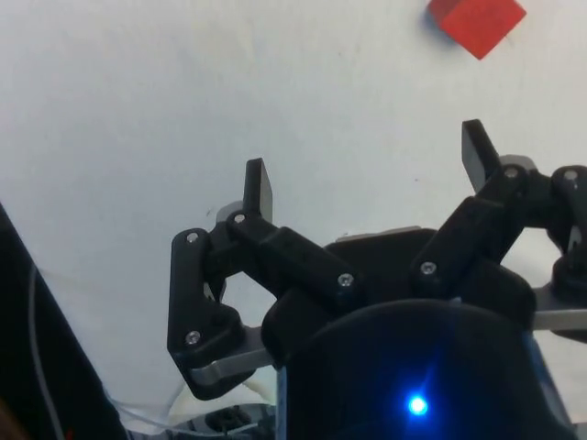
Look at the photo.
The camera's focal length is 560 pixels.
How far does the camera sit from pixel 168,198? About 605 mm
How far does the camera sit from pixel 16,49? About 502 mm
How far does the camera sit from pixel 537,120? About 545 mm
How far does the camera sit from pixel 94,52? About 504 mm
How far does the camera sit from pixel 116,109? About 539 mm
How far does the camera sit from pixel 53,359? About 781 mm
